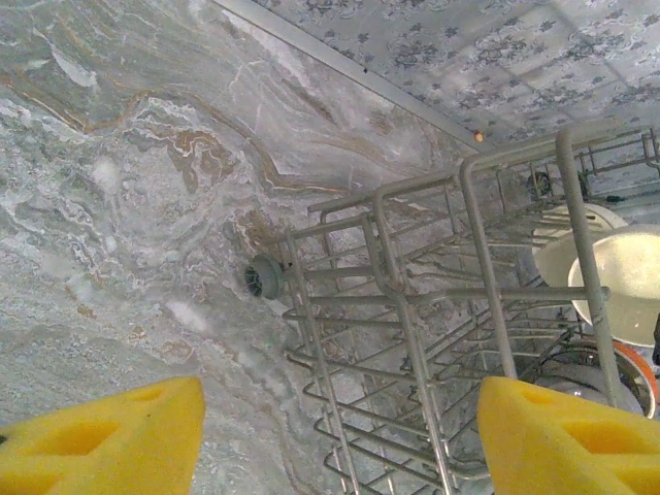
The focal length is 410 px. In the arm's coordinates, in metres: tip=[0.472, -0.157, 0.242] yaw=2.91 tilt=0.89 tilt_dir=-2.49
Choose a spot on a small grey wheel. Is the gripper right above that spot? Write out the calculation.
Small grey wheel: at (264, 275)
Going straight down, the gripper lands at: (133, 353)
Error right in the picture ≈ 0.074 m
Error up in the picture ≈ 0.055 m
Picture right, in the arm's axes = (cos(yaw), sin(yaw)) = (cos(2.91), sin(2.91)) = (-0.973, 0.230)
Picture up, in the arm's axes = (-sin(yaw), cos(yaw)) = (-0.230, -0.973)
Move = error right · picture right + error up · picture up = 0.074 · (-0.973, 0.230) + 0.055 · (-0.230, -0.973) = (-0.085, -0.036) m
New position = tip + move = (0.472, -0.157) + (-0.085, -0.036) = (0.387, -0.193) m
Distance to move = √((-0.085)² + (-0.036)²) = 0.092 m
Lined up (within 0.02 m)? 0.092 ≥ 0.02, so no
